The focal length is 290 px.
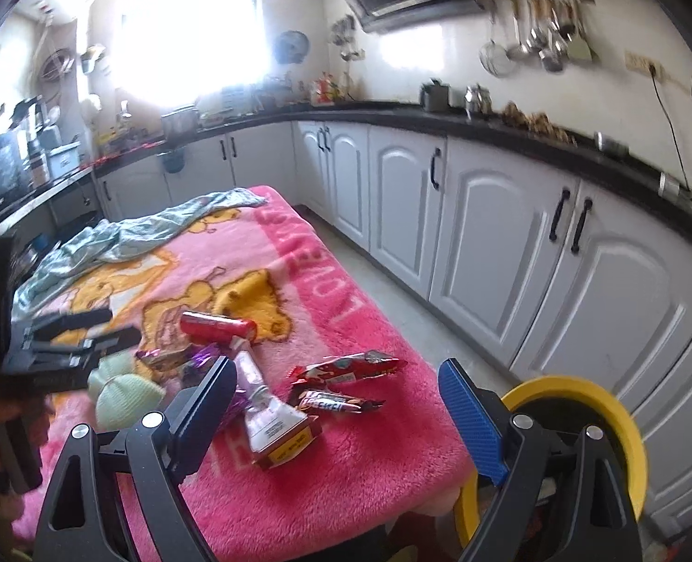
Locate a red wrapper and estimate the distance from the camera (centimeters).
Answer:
(350, 369), 23.6 centimeters

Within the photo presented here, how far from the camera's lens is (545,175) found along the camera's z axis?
0.47 meters

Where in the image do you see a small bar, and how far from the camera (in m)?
[336,402], 0.214 m

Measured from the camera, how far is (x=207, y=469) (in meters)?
0.17

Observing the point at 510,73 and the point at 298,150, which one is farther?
the point at 298,150

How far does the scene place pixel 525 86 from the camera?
784mm

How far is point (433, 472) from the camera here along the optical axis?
174 mm

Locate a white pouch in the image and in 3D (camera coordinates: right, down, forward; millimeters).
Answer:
(271,418), at (-55, 101, 188)

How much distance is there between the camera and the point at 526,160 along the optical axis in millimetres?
504

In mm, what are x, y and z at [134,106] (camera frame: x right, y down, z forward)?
(-1486, -1256, 1312)

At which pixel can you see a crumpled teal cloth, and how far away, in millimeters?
(122, 234), 486 millimeters

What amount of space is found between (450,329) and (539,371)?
16.80 inches

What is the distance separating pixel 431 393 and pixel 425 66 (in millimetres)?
1621

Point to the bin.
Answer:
(619, 427)

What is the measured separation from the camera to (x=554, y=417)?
0.28 metres

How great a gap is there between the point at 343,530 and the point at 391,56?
198.6 centimetres

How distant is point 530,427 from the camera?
6.8 centimetres

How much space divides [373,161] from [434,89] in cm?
53.6

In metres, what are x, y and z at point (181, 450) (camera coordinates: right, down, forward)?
(-0.049, 0.051, 0.064)

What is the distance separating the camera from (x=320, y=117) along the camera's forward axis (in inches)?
49.29

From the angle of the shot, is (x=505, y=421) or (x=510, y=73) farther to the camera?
(x=510, y=73)

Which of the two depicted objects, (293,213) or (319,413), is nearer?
(319,413)

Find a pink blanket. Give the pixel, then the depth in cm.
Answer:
[340,469], 17.7 cm
